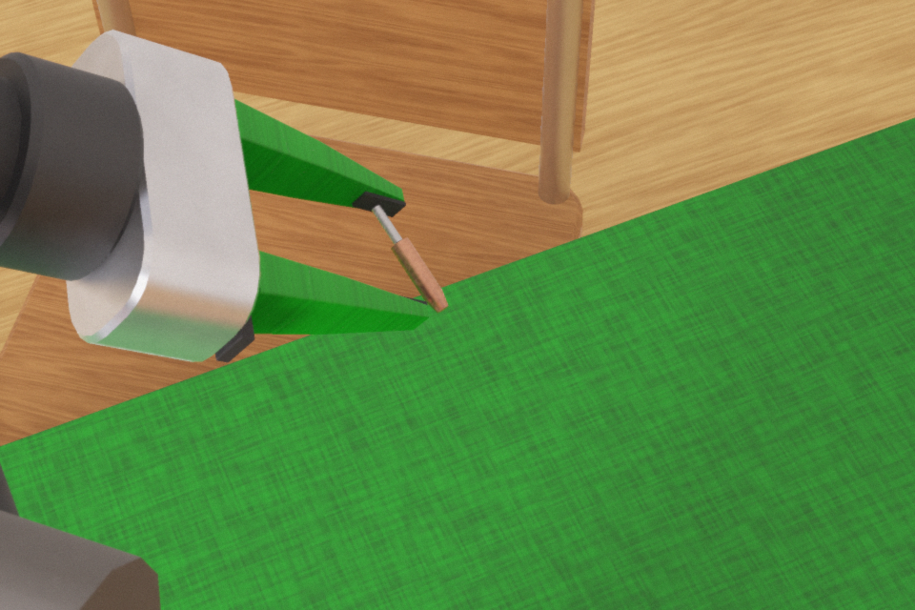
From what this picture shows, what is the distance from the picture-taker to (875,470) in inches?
35.07

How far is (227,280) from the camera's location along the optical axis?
0.596 metres

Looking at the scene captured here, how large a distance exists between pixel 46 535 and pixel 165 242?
214 millimetres

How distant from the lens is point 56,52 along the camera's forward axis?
2.255 metres

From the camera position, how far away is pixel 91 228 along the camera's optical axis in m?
0.582

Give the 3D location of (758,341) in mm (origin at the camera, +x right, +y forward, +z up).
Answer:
(161, 937, -20)

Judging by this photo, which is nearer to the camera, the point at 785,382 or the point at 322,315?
the point at 322,315

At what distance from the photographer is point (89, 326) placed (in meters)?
0.600

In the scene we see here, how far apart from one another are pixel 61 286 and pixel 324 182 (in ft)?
2.723

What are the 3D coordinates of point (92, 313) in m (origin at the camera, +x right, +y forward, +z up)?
(-0.125, 0.599, -0.003)

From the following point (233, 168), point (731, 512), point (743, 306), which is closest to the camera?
point (233, 168)

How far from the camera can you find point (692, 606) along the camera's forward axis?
33.37 inches

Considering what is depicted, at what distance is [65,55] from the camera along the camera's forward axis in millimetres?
2252

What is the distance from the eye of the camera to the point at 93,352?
4.692ft

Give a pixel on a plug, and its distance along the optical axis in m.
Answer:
(413, 264), 0.699 m

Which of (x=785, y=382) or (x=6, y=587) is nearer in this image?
(x=6, y=587)

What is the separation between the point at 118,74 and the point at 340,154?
108 millimetres

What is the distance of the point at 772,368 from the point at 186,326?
16.55 inches
